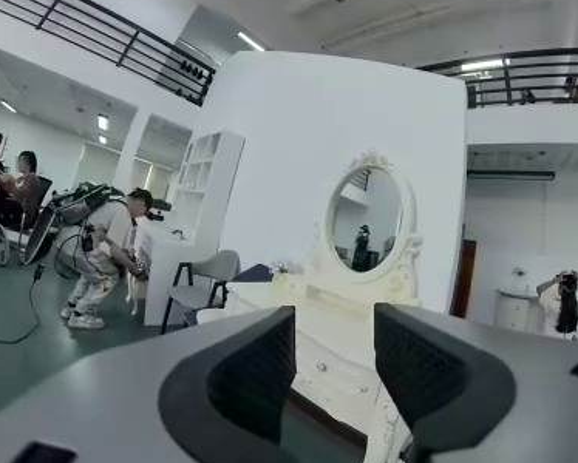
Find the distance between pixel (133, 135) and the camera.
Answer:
about 3.26 metres
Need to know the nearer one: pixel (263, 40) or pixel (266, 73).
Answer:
pixel (266, 73)
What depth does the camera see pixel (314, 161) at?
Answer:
about 1.53 metres
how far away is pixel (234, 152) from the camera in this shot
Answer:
about 2.28 metres
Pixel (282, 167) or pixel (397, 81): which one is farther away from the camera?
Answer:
pixel (282, 167)
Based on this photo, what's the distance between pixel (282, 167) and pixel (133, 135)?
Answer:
about 2.99 metres
